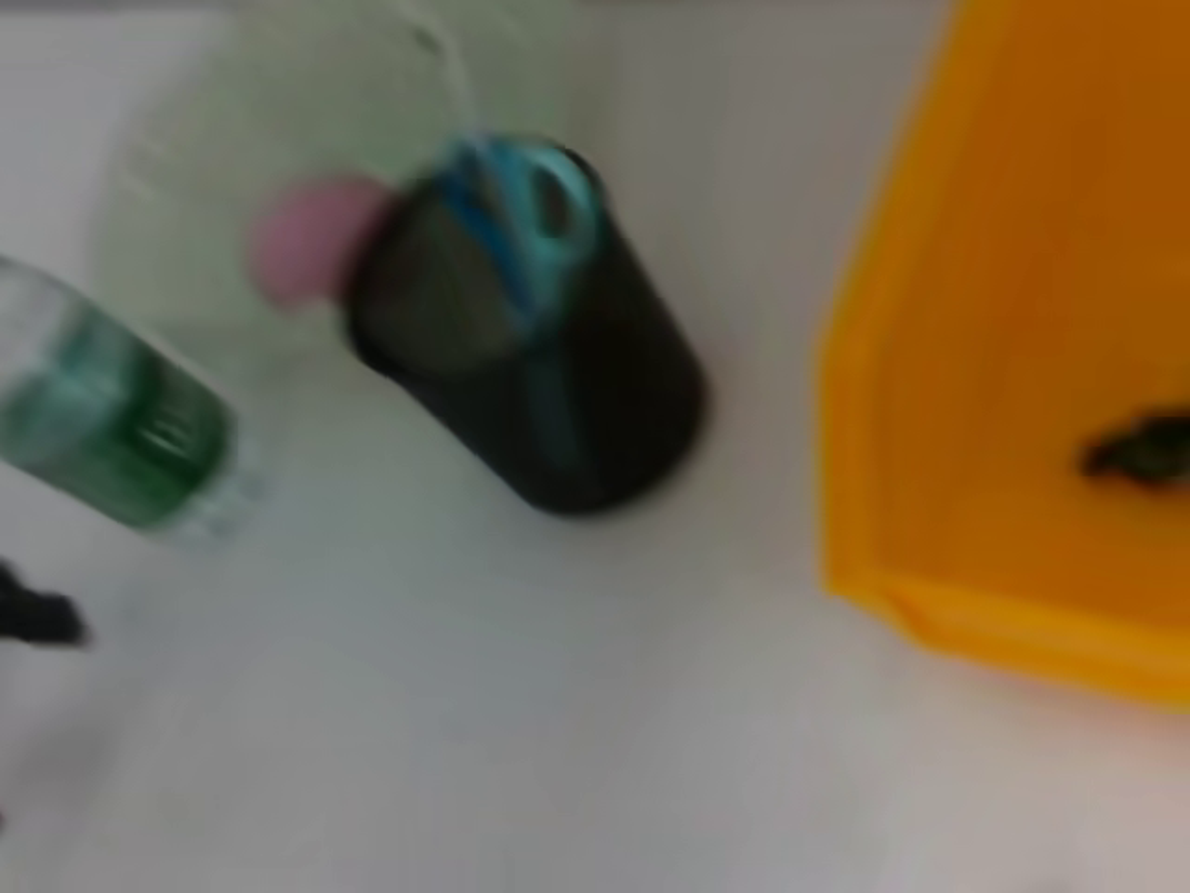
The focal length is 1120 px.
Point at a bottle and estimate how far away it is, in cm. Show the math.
Pixel: (105, 419)
Edge pixels: (50, 485), (148, 347)
Apparent span = sqrt((148 - 50)^2 + (485 - 347)^2) = 169 px
Actual span ≈ 5.6 cm
Distance = focal length * actual span / apparent span = 1120 * 5.6 / 169 = 37.1 cm
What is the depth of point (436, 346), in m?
0.33
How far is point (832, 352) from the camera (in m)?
0.26
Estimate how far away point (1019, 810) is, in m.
0.29
